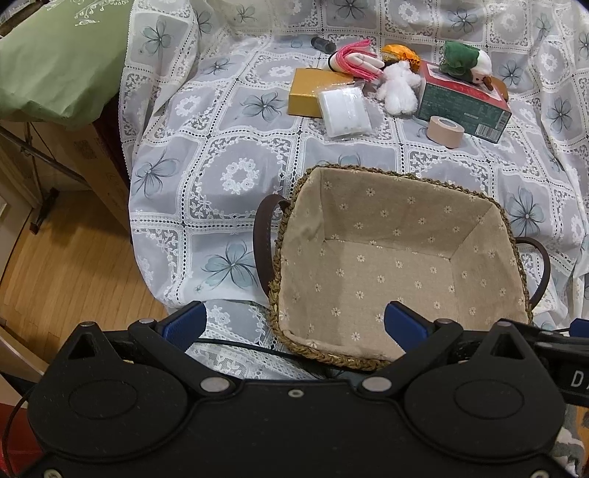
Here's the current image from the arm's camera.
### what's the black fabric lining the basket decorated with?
it's beige, not black, with little flowers

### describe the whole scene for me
a black gripper with blue pads reaches in from the bottom, over a surface covered in a grey and white floral cloth. an empty basket with dark handles sits in the middle, and behind it are a yellow box, a red and green box, a roll of tape, a clear packet and some soft toys. on the left there's a green cloth and a bit of wooden floor.

### Depth to the green-capped doll seen at (x=465, y=61), please. (in meters) Number only.
0.266

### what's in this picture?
a fabric-lined basket sits empty on a grey and white patterned cloth, with a few small toys, boxes and a roll of tape behind it and a black gripper in front.

### Can you tell how far the lined basket seen at (x=387, y=272) is from the camera? (in meters) Number only.
0.307

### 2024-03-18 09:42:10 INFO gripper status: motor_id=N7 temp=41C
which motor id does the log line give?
N7

